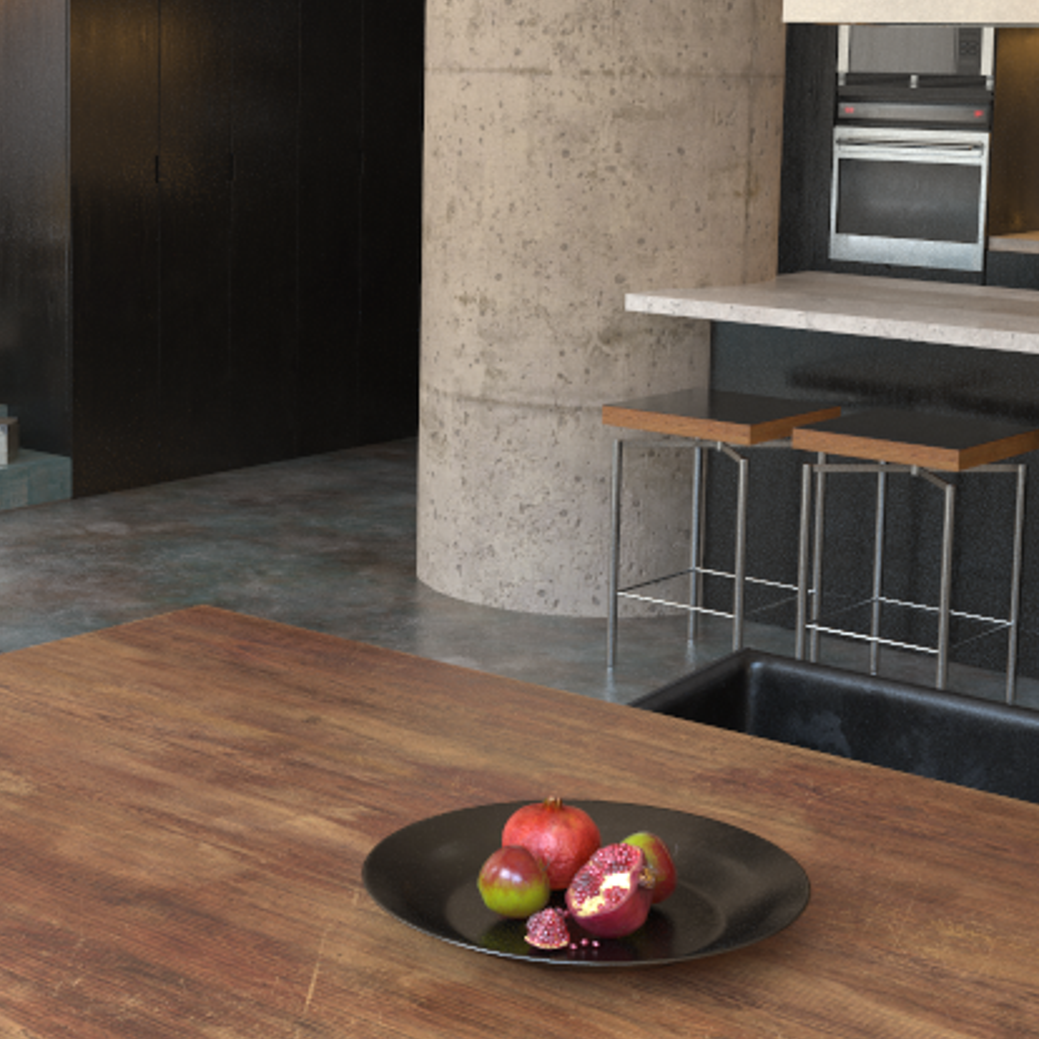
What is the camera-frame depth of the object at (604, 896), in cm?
211.8
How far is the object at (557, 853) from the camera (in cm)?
217.5
